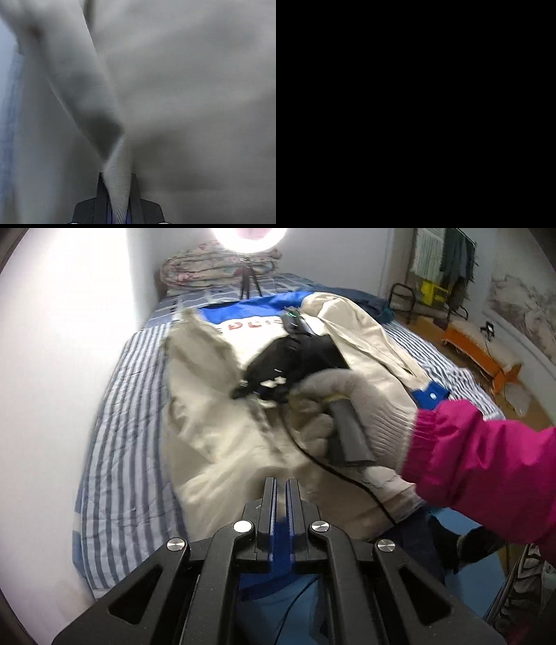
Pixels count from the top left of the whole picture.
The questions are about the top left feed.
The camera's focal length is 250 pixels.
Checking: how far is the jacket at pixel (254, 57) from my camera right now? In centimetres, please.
7.7 cm
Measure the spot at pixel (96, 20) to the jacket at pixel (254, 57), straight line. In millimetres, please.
117 mm
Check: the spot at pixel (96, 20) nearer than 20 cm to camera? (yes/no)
Yes
